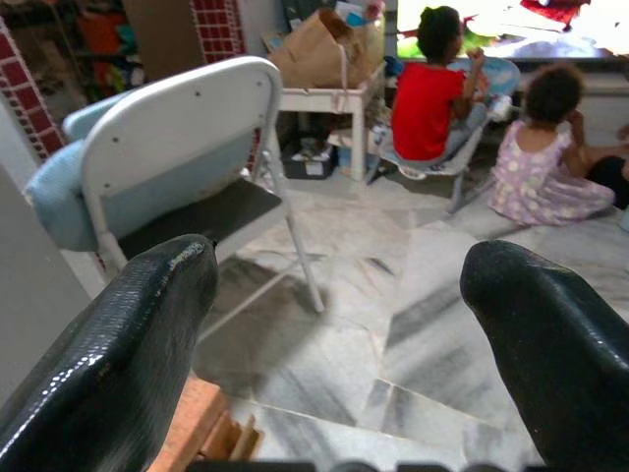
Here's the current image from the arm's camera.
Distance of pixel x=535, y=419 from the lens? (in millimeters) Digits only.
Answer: 73
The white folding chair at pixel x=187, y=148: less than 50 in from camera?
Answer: yep
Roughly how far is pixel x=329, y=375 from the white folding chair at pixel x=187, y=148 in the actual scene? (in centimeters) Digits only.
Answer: 65
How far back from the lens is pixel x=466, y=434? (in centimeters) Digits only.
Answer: 87
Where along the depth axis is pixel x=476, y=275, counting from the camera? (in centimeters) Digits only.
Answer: 10
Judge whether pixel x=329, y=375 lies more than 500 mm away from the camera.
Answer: yep
